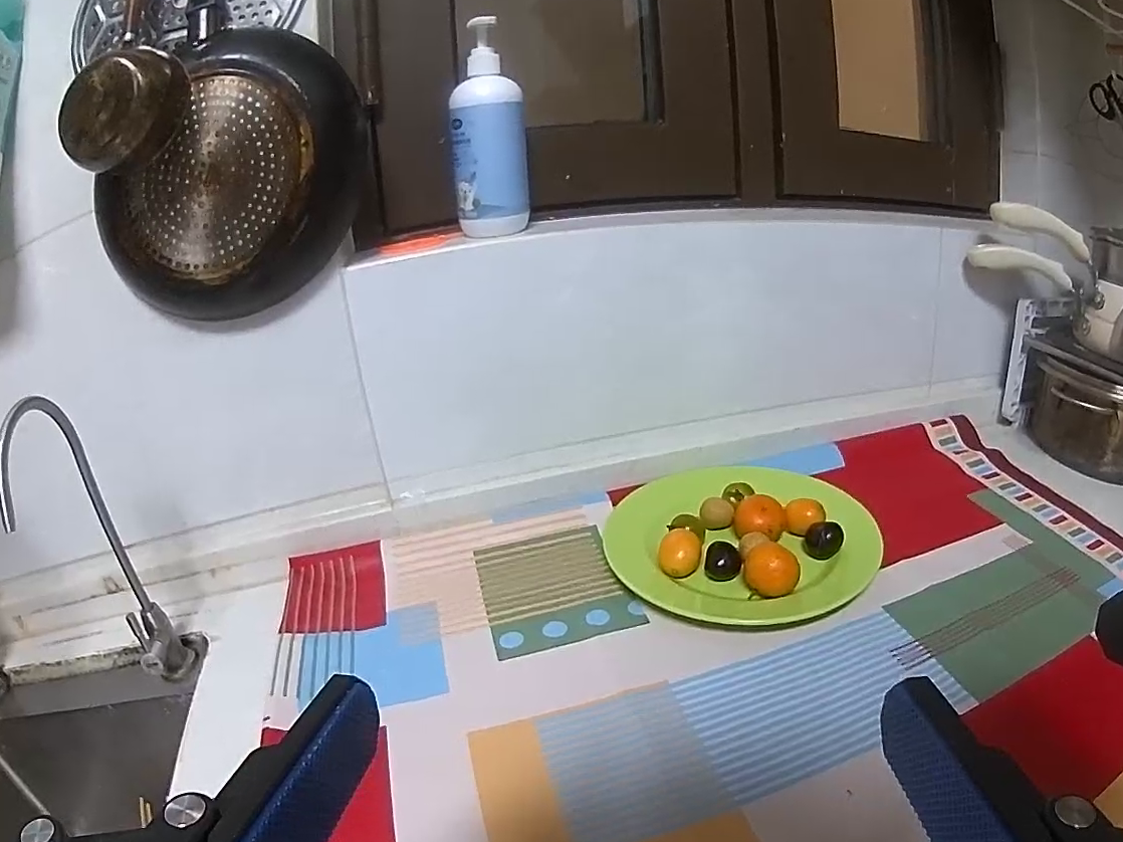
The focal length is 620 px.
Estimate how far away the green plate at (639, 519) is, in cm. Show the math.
Actual span ≈ 21.6 cm
Edge pixels: (604, 546), (882, 546)
Span in pixels = 882 − 604 = 278 px
Distance from the camera = focal length × actual span ÷ span in pixels = 620 × 21.6 ÷ 278 = 48.2 cm
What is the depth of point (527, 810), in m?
0.294
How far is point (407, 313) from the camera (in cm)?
44.3
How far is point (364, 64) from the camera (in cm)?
37.5
